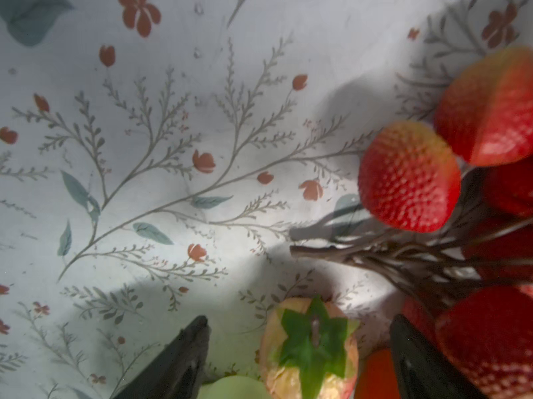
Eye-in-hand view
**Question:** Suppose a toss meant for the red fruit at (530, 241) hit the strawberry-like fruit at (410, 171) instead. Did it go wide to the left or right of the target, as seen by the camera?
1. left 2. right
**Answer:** 1. left

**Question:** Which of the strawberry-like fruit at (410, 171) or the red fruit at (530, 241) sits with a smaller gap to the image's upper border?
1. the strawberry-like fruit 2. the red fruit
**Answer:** 1. the strawberry-like fruit

